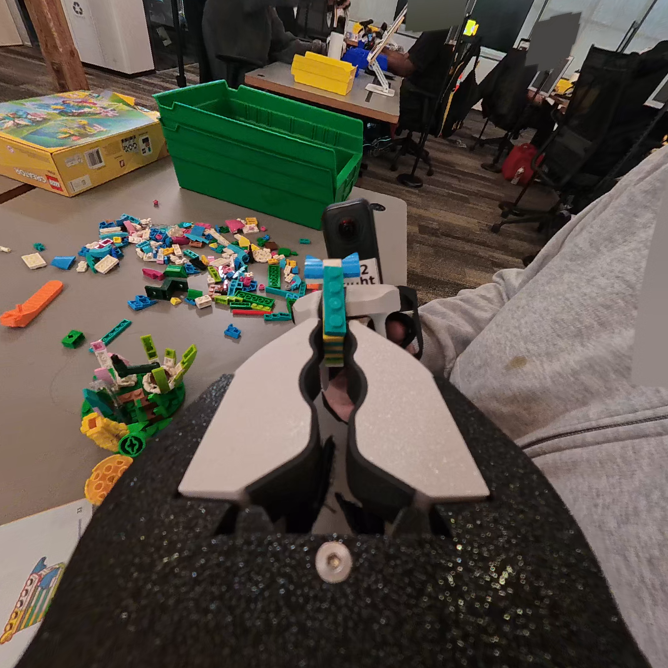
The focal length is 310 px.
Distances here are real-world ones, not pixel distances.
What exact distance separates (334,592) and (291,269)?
16.93 inches

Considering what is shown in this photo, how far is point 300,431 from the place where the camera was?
0.08 meters

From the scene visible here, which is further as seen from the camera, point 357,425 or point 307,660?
point 357,425

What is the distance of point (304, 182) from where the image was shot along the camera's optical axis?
488 mm

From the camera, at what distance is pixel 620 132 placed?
1.84 meters

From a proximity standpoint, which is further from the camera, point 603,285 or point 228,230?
point 228,230

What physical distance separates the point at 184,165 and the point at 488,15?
18.761 ft

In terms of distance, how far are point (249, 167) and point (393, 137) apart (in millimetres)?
3265

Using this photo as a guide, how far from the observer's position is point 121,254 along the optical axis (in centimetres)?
39.9

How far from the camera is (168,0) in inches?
152.48

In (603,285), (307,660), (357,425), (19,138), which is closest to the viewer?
(307,660)

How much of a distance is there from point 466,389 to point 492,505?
0.21 m

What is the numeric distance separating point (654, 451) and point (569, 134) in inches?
108.21

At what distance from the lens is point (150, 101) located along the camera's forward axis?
3.06m

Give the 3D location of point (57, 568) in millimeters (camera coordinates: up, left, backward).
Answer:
(-149, 175, -187)

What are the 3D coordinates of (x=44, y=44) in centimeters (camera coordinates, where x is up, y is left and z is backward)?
(228.9, 230.0, -253.5)

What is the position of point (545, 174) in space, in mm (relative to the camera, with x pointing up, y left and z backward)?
(1161, -1549, -2349)

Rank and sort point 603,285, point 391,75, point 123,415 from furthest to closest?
point 391,75 → point 123,415 → point 603,285

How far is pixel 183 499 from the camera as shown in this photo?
0.06m

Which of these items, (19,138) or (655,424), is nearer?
(655,424)

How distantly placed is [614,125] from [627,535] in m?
2.57

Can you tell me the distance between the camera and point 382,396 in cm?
8.6

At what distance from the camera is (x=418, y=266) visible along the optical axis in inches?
75.98
